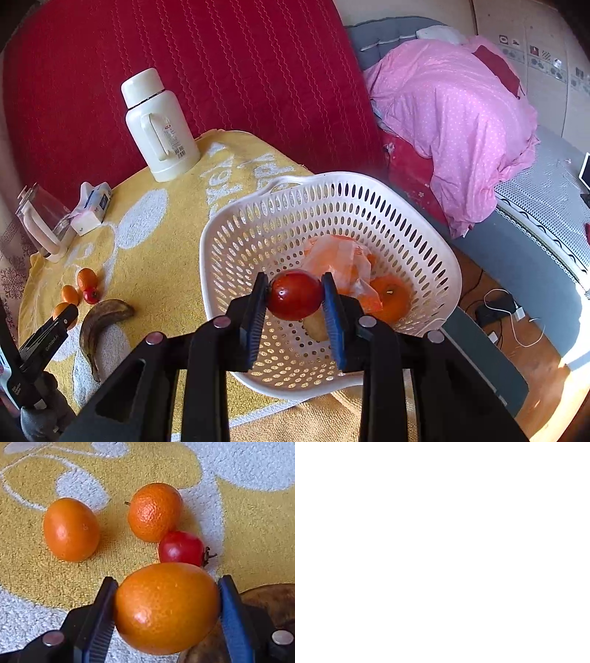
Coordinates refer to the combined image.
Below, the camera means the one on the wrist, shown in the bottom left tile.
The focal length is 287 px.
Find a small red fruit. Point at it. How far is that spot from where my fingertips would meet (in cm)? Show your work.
Where the fingertips would meet: pixel (166, 584), depth ≈ 13.1 cm
Small red fruit: pixel (180, 548), depth ≈ 16.7 cm
Ahead = object depth − fingertip depth = 16.7 − 13.1 = 3.6 cm
Right of the fingertips ≈ 0.8 cm
Down from the fingertips ≈ -1.2 cm
Total distance = √(ahead² + right² + down²) = √(3.6² + 0.8² + (-1.2)²) = 3.9 cm
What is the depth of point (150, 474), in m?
0.247
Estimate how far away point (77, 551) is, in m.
0.165
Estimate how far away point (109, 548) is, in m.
0.190
